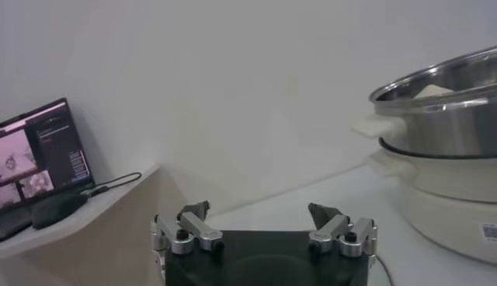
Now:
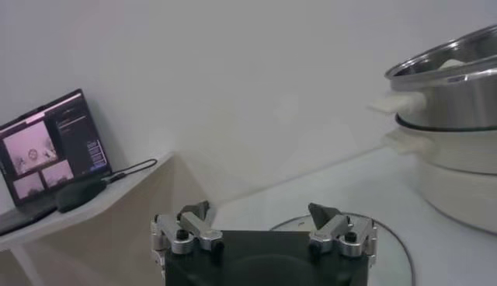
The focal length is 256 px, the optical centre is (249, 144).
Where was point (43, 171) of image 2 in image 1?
[21, 181]
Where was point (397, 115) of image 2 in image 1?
[381, 138]
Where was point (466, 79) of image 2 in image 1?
[444, 109]
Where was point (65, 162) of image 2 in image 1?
[45, 172]
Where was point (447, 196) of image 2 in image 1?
[428, 219]
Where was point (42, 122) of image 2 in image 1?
[22, 130]
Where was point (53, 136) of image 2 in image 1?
[33, 145]
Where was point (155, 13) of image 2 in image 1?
[145, 25]
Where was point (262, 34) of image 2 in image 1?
[252, 50]
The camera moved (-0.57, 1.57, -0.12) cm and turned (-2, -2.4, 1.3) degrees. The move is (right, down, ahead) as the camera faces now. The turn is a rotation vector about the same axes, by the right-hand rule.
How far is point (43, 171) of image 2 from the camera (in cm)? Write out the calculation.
Match in image 1: (21, 181)
Lens distortion: small
Corrected for the turn = (21, 181) rotated by (2, 2.4, -1.3) degrees = (41, 176)
Disparity in y = 176 - 171 = 5 px, too small to triangulate
Estimated depth: about 77.0 cm
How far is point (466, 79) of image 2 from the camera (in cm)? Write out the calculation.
Match in image 1: (444, 109)
Lens distortion: small
Corrected for the turn = (444, 109) rotated by (2, 2.4, -1.3) degrees = (462, 94)
Disparity in y = 94 - 79 = 15 px
Pixels from centre = 94 - 144 = -50 px
Depth = (focal length * move down - pixels from centre * move ahead) / disparity = (256 * 1.57 - (-50) * (-0.12)) / 15 = (401.92 - 6) / 15 = 395.92 / 15 = 26.4 cm
